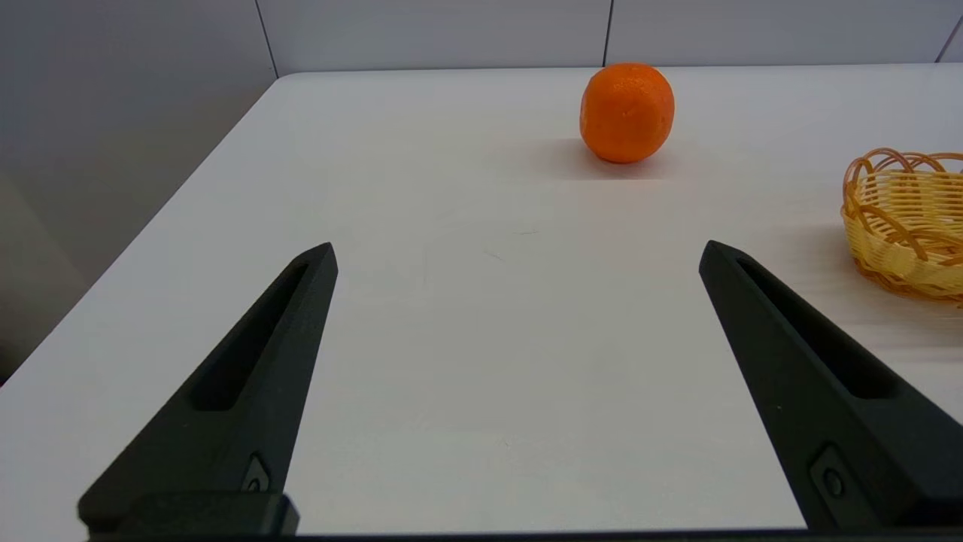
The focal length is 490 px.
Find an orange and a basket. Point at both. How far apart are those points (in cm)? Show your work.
Orange: at (627, 98), depth ≈ 36.0 cm
Basket: at (897, 198), depth ≈ 31.2 cm
Difference across the image ≈ 18.2 cm
Depth difference = 36.0 - 31.2 = 4.8 cm
Distance = √(difference across the image² + depth difference²) = √(18.2² + 4.8²) = 18.8 cm
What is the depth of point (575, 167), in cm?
40.4
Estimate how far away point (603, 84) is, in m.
0.370
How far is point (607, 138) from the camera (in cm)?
37.9
